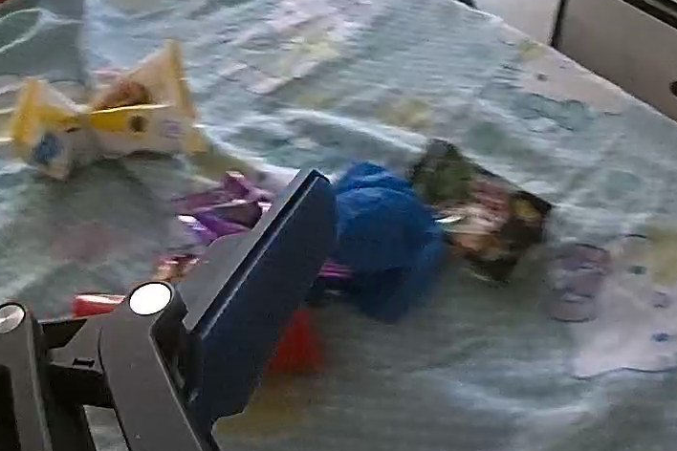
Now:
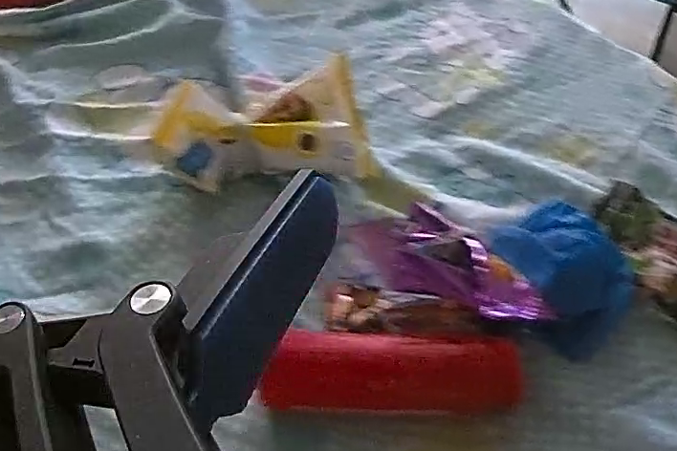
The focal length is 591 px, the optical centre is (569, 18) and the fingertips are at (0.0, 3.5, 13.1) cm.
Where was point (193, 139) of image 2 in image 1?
[45, 131]
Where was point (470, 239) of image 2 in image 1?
[265, 202]
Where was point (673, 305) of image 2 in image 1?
[490, 263]
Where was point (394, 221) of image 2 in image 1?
[212, 192]
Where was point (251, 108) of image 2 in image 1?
[95, 98]
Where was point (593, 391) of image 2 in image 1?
[400, 353]
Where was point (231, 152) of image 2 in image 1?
[76, 140]
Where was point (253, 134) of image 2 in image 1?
[92, 121]
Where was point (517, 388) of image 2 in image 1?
[313, 349]
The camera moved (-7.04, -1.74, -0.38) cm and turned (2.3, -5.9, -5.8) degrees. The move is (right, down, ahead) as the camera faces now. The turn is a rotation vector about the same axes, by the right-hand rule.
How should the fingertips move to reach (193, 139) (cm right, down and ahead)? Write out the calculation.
Same point in image 1: (45, 131)
Lens distortion: too large to triangulate
Depth ~ 23.2 cm
Right of the camera ~ -17.6 cm
Down from the camera ~ 5.7 cm
From the fingertips = (right, down, depth) - fingertips = (-17.6, 5.7, 23.2) - (0.0, 3.5, 13.1) = (-17.6, 2.2, 10.1) cm
If I closed now, would that point be between the fingertips? no
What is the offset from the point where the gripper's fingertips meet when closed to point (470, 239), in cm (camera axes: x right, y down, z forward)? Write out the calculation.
Same point in image 1: (265, 202)
Lens distortion: too large to triangulate
Depth ~ 22.4 cm
Right of the camera ~ -4.0 cm
Down from the camera ~ 8.9 cm
From the fingertips = (right, down, depth) - fingertips = (-4.0, 8.9, 22.4) - (0.0, 3.5, 13.1) = (-4.0, 5.4, 9.3) cm
If I closed now, would that point be between the fingertips? no
